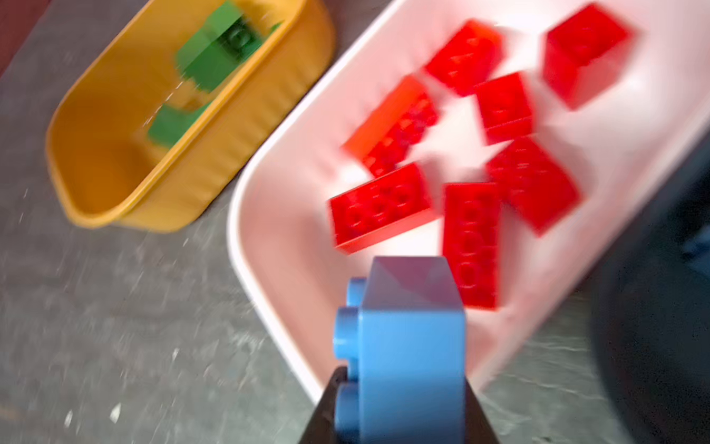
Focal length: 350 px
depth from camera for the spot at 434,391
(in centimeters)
6.6 centimeters
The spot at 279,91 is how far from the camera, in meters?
0.275 meters
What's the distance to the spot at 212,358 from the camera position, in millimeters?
270 millimeters
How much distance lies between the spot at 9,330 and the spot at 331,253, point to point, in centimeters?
33.6 centimeters
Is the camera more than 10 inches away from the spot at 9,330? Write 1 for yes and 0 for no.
1
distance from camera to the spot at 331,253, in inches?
9.7 inches
